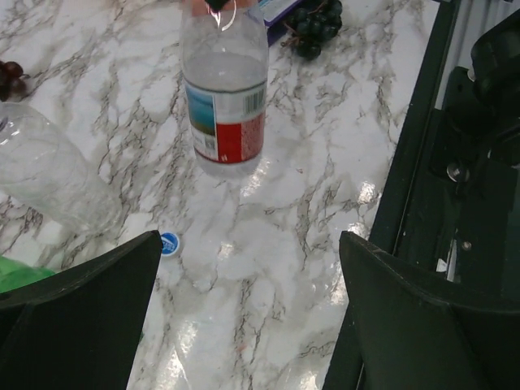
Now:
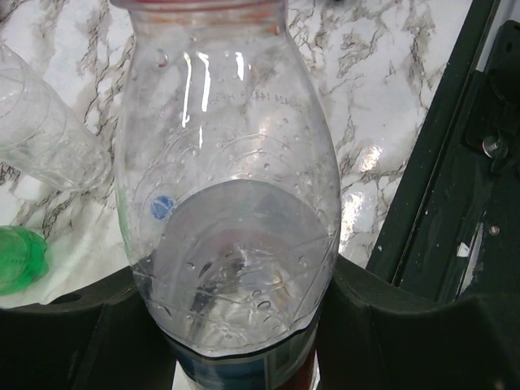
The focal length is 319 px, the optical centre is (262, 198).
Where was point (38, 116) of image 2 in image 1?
[67, 170]
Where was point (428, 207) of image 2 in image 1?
[406, 229]
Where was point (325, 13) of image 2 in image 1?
[301, 70]
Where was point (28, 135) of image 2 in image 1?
[58, 185]
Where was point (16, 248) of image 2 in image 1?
hidden
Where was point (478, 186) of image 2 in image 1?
[448, 207]
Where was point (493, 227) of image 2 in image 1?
[465, 243]
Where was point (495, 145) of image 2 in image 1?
[457, 171]
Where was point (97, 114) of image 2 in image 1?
[109, 167]
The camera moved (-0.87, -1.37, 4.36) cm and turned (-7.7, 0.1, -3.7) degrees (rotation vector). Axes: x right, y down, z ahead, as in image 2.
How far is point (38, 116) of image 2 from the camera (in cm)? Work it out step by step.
In image 1: (67, 170)
Lens distortion: small
With the camera's turn undone = (67, 170) rotated by (7.7, -0.1, 3.7) degrees = (65, 113)
Parallax in x = 65 - 38 = 27 px
Pixels from centre = 65 - 262 = -197 px
Depth = (focal length · move right - pixels from centre · move ahead) / parallax = (319 · (-0.87) - (-197) · 4.36) / 27 = (-277.53 - (-858.92)) / 27 = 581.39 / 27 = 21.5 cm
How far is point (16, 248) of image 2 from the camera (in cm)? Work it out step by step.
In image 1: hidden, so can't triangulate
Depth ≈ 25.6 cm
